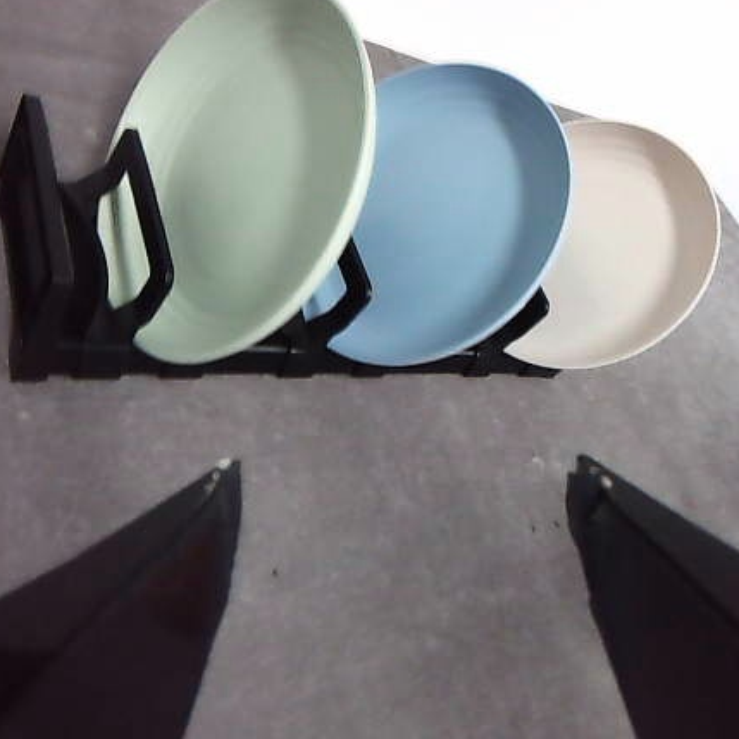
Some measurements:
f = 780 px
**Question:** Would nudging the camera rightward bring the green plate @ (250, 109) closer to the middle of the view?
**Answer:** no

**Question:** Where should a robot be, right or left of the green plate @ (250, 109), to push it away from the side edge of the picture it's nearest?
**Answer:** left

